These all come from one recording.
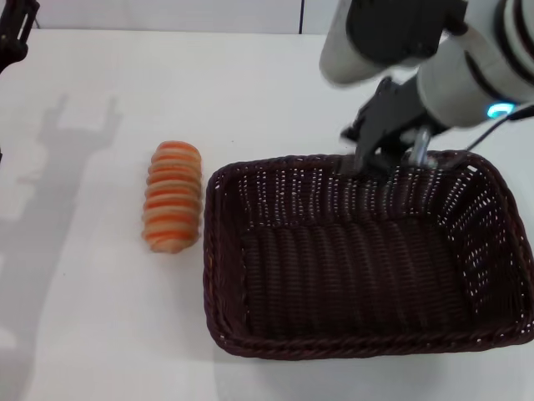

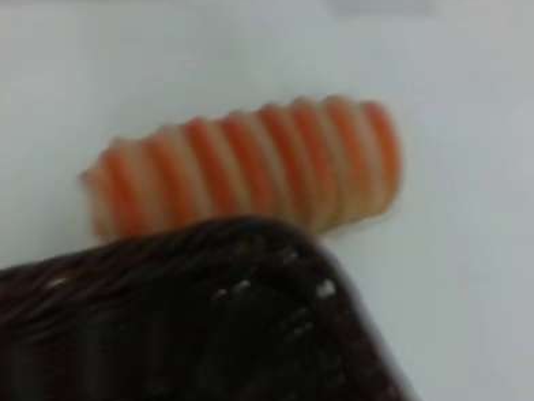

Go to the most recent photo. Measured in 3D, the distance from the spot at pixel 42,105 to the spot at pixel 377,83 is seventeen centimetres.
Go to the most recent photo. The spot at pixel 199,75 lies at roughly forty-one centimetres from the camera.
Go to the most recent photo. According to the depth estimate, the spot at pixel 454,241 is forty-one centimetres from the camera.
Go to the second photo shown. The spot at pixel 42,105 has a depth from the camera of thirty-eight centimetres.
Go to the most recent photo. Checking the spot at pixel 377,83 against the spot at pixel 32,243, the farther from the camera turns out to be the spot at pixel 377,83.
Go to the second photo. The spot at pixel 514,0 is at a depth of fifty centimetres.
